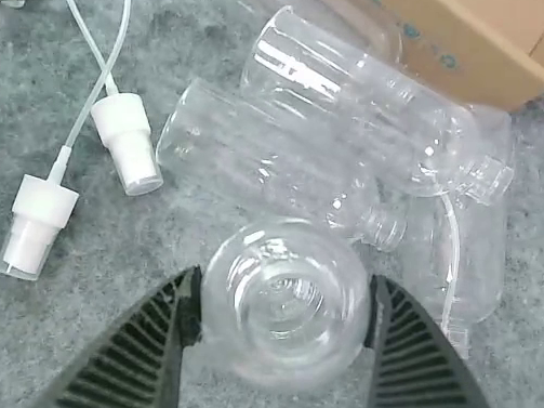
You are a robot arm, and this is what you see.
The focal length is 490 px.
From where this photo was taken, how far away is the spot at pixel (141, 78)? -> Around 23.9 centimeters.
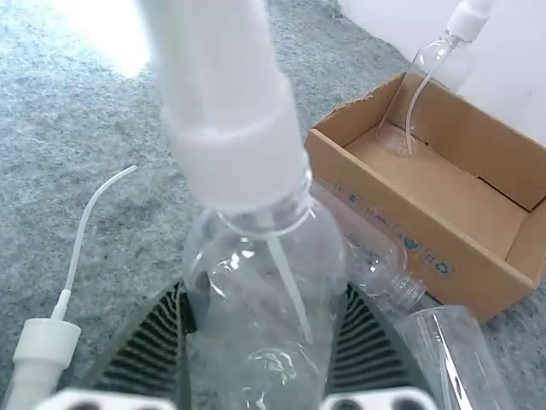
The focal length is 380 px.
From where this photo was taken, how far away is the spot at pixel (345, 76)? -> Around 38.0 centimeters.
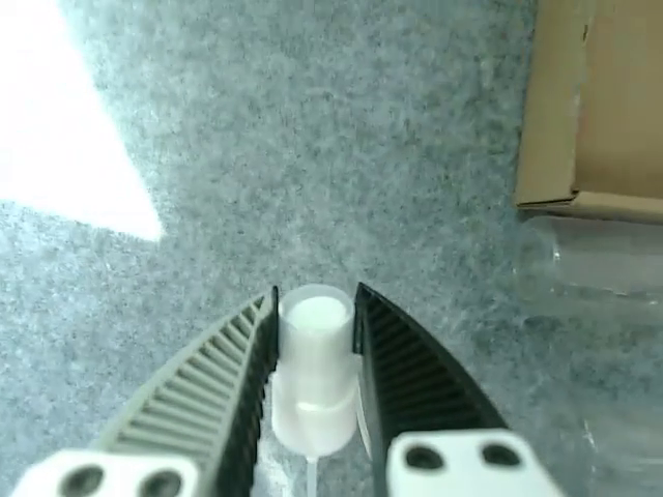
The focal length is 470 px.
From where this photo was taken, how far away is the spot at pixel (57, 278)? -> Around 23.9 centimeters.
